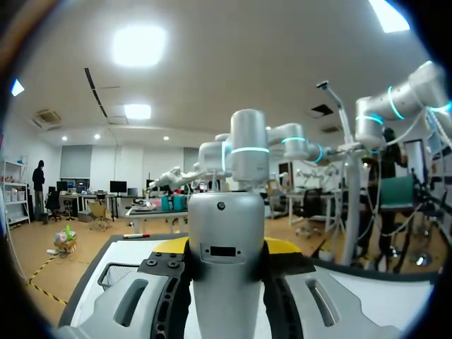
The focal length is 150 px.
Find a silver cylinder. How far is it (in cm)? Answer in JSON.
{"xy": [250, 152], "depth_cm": 34.7}
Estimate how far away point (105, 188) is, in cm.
356.8
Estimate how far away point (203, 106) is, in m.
2.826
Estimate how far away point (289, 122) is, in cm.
351.0
